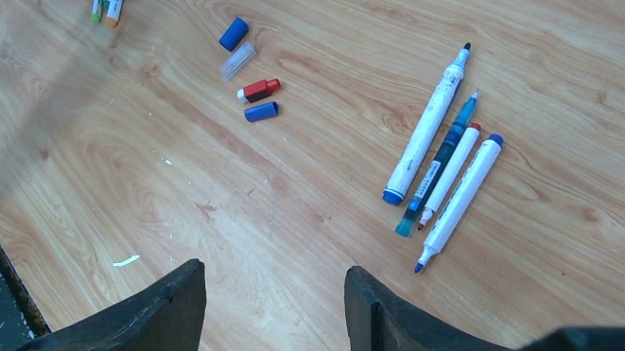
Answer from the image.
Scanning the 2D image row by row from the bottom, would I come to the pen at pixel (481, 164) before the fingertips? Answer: no
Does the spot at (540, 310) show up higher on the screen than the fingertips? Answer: no
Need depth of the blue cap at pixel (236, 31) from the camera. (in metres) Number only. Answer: 0.404
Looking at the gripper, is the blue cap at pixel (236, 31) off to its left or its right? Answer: left
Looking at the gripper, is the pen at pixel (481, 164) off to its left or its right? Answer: right
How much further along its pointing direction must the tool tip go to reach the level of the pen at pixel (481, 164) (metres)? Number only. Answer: 0.129
